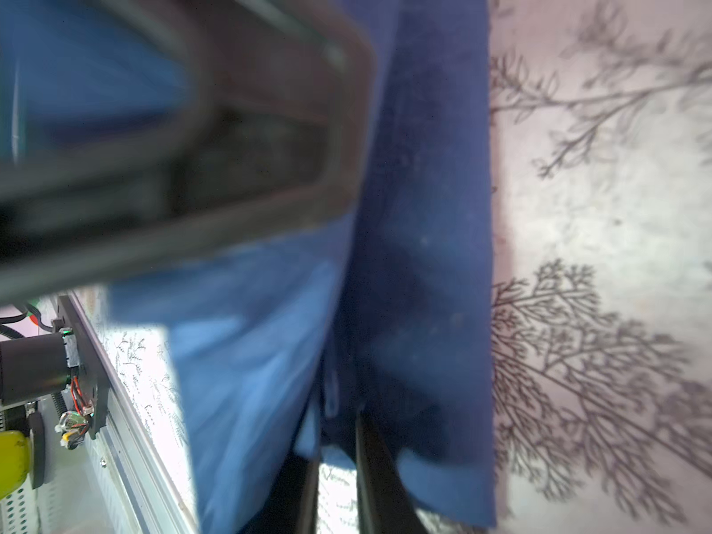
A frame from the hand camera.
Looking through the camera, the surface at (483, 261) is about 0.079 m away.
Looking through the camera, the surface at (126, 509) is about 0.254 m away.
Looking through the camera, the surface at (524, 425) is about 0.079 m away.
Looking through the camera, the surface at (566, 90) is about 0.071 m away.
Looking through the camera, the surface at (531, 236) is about 0.076 m away.
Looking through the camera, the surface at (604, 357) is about 0.070 m away.
